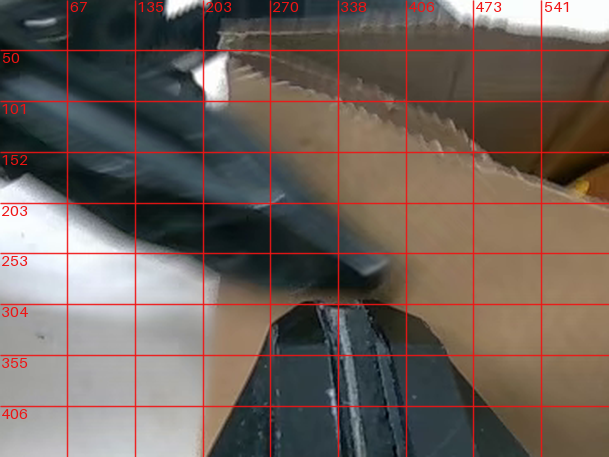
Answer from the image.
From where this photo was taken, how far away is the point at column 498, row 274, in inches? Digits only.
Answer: 3.4
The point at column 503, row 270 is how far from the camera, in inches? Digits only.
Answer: 3.4
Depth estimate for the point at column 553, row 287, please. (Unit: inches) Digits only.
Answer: 3.3
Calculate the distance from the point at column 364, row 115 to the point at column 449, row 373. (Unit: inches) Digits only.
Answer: 1.5
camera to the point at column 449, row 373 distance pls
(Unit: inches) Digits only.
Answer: 2.8
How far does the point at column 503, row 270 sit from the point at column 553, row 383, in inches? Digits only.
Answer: 0.6
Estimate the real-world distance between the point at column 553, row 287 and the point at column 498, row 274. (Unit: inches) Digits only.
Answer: 0.3
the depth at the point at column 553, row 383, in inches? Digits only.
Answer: 3.3
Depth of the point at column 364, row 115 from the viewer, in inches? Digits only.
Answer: 3.5
